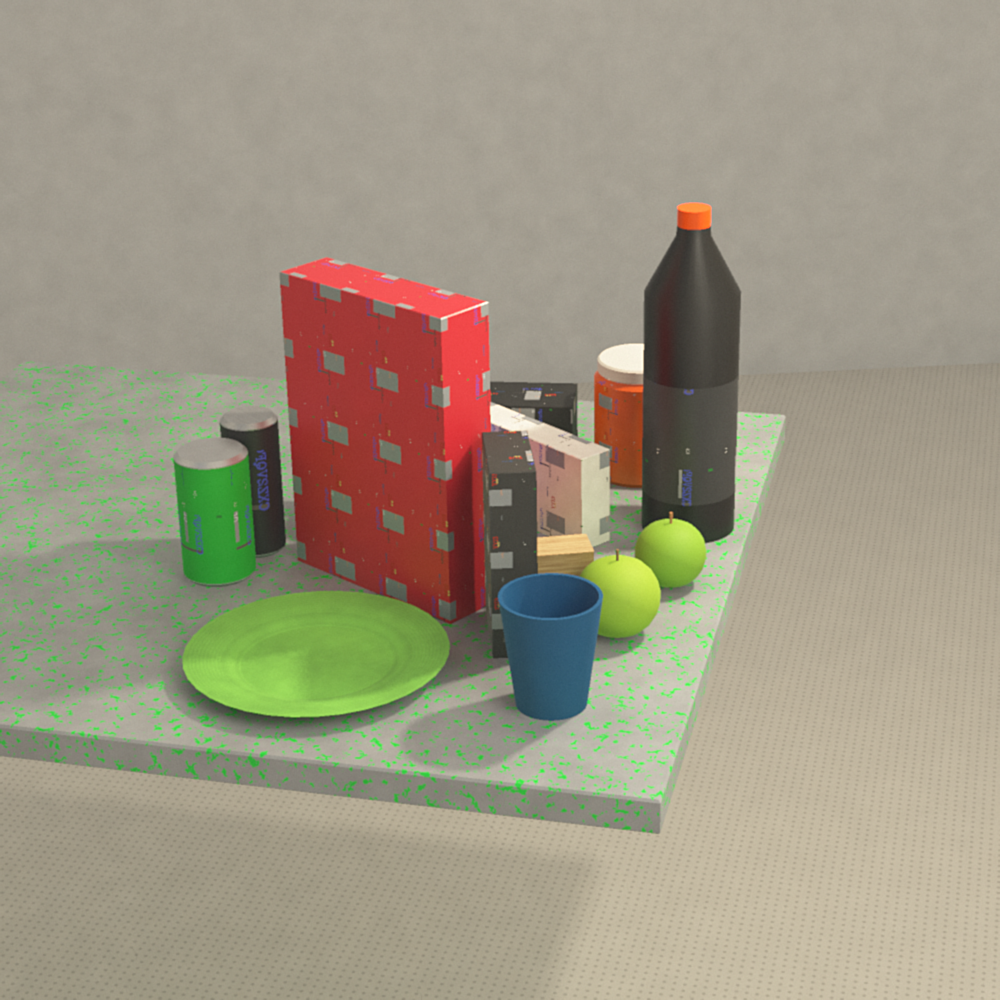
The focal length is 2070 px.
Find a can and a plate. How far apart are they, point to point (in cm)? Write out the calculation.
Can: pixel (215, 511), depth ~ 183.3 cm
Plate: pixel (316, 653), depth ~ 173.9 cm
Difference across the image ~ 15.4 cm
Depth difference = 183.3 - 173.9 = 9.4 cm
Straight-line distance = sqrt(difference across the image**2 + depth difference**2) = sqrt(15.4**2 + 9.4**2) = 18.0 cm
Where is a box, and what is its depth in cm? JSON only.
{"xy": [507, 520], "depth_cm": 168.2}
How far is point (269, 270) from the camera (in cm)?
427.6
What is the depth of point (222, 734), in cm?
162.6
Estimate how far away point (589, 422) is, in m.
2.216
